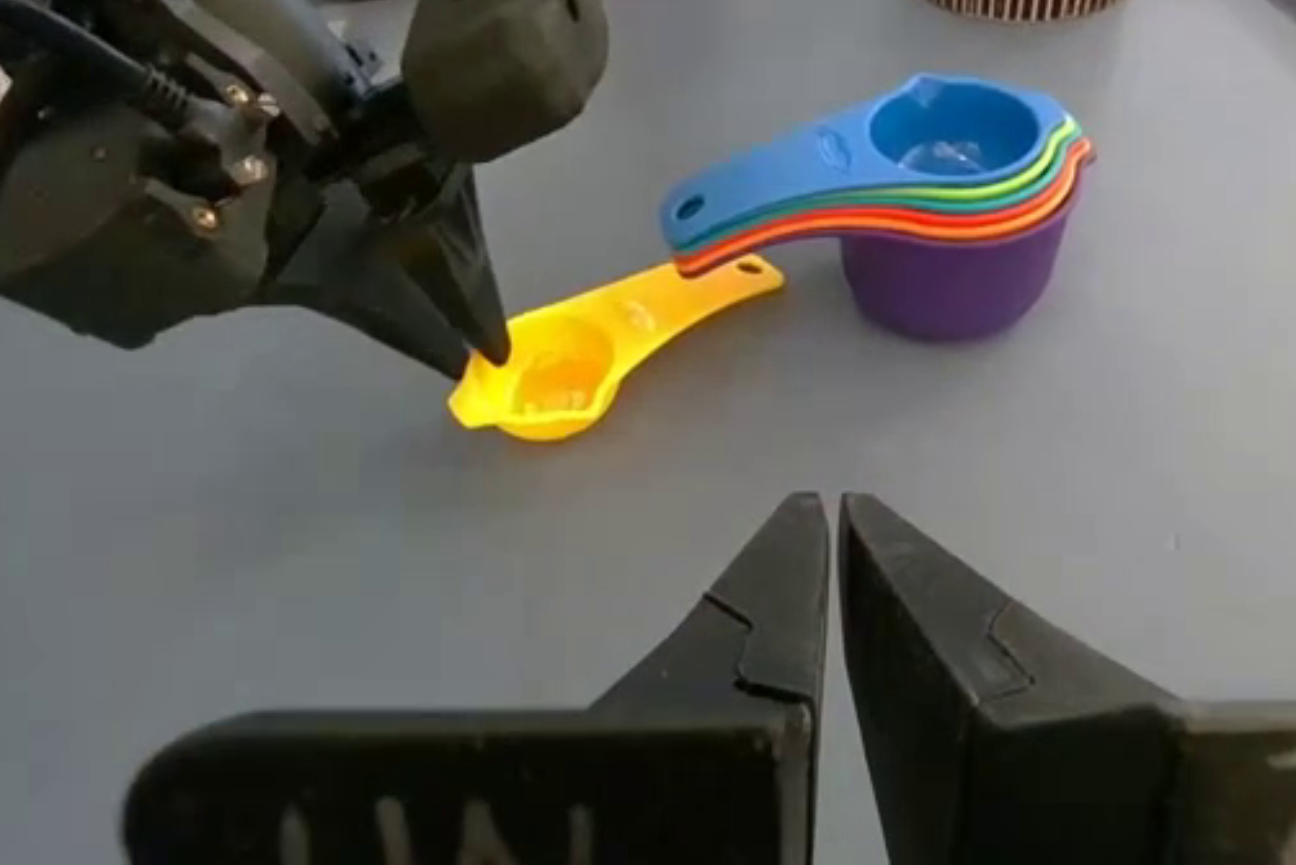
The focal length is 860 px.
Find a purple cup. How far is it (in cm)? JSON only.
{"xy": [946, 293], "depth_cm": 28.0}
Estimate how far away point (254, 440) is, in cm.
30.0
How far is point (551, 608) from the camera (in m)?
0.24
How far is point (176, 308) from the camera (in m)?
0.18
